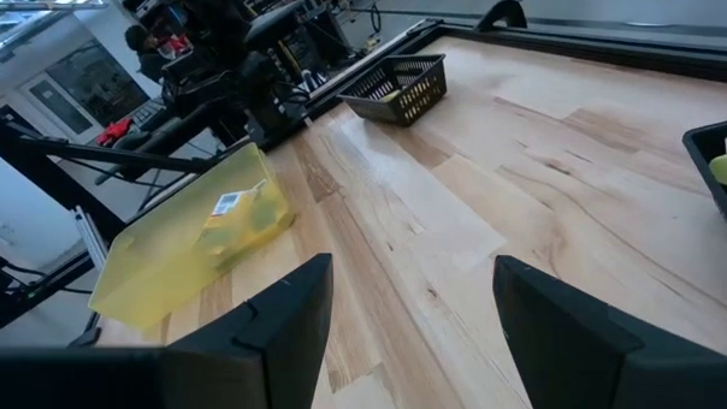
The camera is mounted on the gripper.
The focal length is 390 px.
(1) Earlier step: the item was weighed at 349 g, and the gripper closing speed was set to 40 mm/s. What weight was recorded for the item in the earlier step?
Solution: 349 g
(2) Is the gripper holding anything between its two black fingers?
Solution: No, there is nothing between the fingers.
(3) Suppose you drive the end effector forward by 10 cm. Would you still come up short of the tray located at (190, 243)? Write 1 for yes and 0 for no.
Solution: 1
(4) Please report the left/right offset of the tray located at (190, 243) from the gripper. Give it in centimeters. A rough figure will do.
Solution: left by 23
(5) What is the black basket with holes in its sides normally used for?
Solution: holding small items
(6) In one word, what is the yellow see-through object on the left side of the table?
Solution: bin
